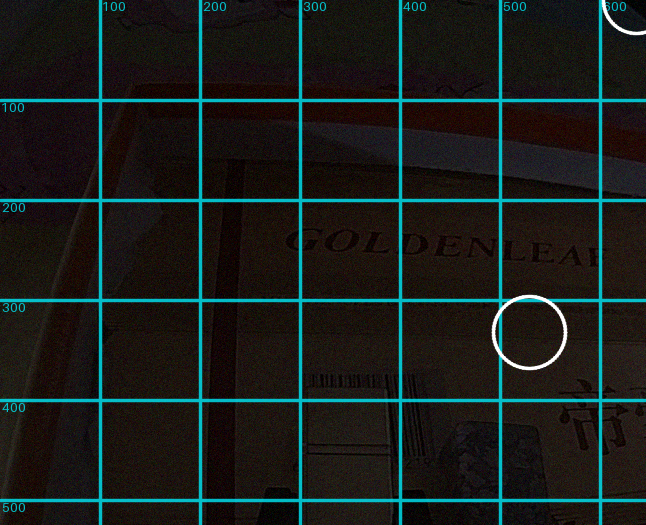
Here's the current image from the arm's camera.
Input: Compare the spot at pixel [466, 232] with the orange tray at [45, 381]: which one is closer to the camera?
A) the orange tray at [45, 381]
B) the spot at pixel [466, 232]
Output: A) the orange tray at [45, 381]
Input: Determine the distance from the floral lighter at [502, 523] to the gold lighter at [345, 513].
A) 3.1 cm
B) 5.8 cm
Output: A) 3.1 cm
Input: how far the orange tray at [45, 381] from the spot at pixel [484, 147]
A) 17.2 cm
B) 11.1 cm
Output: A) 17.2 cm
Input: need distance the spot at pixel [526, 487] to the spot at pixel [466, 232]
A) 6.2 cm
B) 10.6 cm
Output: B) 10.6 cm
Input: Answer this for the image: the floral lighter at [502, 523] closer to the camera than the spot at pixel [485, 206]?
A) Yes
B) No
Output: A) Yes
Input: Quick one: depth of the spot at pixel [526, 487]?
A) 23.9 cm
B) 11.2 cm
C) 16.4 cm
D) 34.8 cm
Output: B) 11.2 cm
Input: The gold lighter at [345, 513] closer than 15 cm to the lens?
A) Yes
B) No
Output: A) Yes
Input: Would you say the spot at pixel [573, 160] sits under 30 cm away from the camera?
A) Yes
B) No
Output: A) Yes
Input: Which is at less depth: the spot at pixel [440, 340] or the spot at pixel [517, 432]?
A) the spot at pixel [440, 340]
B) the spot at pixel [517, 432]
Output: B) the spot at pixel [517, 432]
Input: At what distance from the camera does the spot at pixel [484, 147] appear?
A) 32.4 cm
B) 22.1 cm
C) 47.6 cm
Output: B) 22.1 cm
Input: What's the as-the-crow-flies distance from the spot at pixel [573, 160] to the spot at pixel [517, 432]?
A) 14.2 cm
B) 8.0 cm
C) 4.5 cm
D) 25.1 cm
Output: A) 14.2 cm
